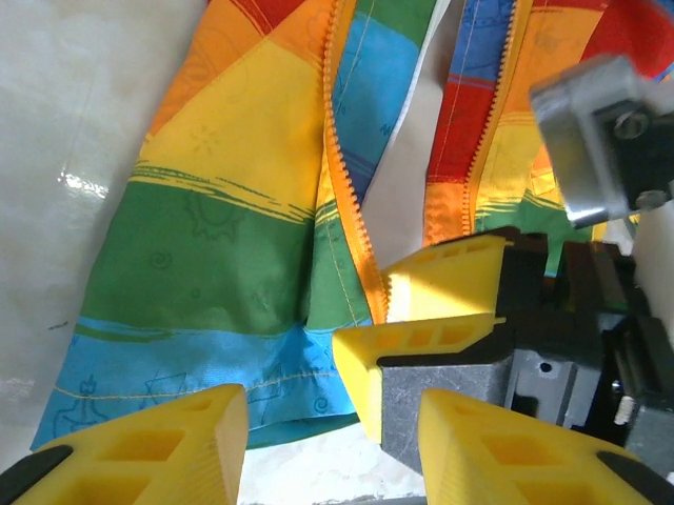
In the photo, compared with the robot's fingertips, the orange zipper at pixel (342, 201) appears higher.
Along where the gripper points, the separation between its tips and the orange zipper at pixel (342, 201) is 8.9 cm.
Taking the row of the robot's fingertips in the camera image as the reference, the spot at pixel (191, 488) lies below it.
